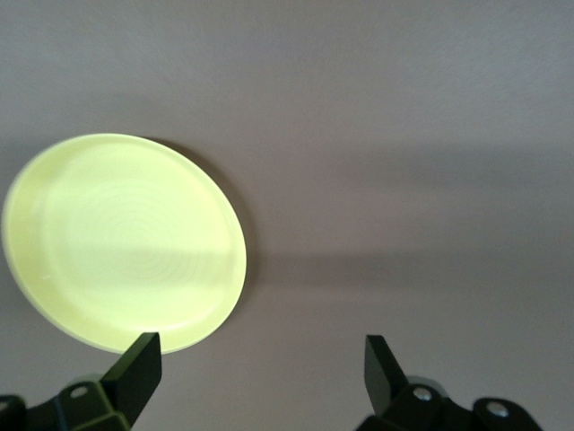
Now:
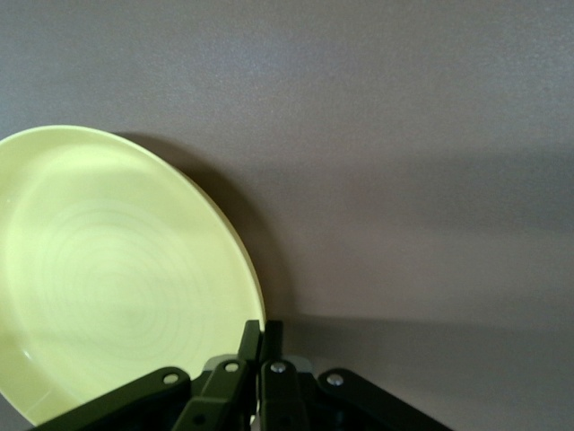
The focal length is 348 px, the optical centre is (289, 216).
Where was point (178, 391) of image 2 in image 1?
on the gripper
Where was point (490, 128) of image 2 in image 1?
[357, 160]
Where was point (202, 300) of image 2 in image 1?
[199, 250]
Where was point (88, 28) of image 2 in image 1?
[130, 81]
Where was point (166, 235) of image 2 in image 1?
[177, 211]
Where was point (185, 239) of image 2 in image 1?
[190, 213]
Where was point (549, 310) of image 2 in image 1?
[382, 248]
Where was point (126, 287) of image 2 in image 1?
[144, 244]
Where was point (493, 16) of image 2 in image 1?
[359, 108]
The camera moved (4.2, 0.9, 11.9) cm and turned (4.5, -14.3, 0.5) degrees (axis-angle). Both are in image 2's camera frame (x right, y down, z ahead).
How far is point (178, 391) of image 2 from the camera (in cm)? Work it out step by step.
Match in image 1: it moves with the camera, so can't triangulate
Depth by eye ≈ 10.5 cm
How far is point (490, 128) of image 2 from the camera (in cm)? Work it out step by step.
Match in image 1: (357, 160)
Lens distortion: small
Corrected for the turn = (357, 160) rotated by (-4.5, 14.3, -0.5) degrees = (452, 183)
Parallax in y = 183 − 128 = 55 px
Pixels from centre = 183 − 216 = -33 px
Depth = (focal length × move down − pixels from centre × move ahead) / parallax = (348 × 0.9 − (-33) × 11.9) / 55 = (313.2 − (-392.7)) / 55 = 705.9 / 55 = 12.8 cm
